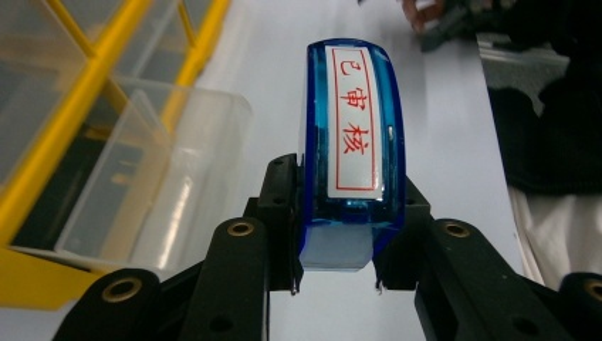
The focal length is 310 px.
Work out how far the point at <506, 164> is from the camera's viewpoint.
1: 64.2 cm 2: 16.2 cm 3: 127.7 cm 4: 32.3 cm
4

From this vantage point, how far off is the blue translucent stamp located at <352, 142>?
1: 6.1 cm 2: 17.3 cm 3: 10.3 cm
1

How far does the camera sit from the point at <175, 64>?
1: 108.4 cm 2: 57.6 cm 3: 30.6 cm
3

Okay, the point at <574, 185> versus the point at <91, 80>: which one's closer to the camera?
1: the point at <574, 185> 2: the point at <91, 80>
2

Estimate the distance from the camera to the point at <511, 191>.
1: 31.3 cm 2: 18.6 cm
1

